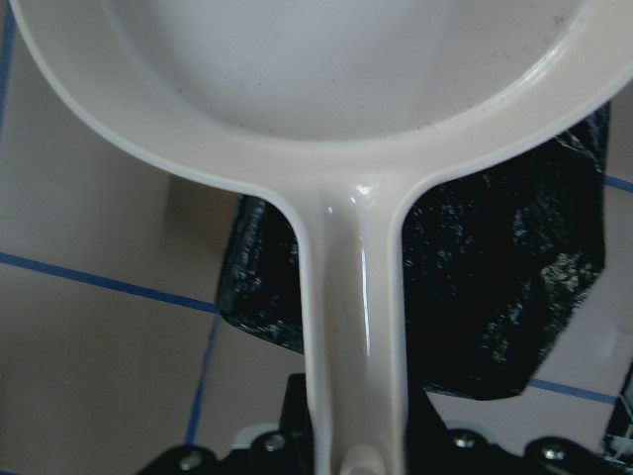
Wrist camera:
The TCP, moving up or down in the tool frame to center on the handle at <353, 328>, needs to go 3.4 centimeters up.
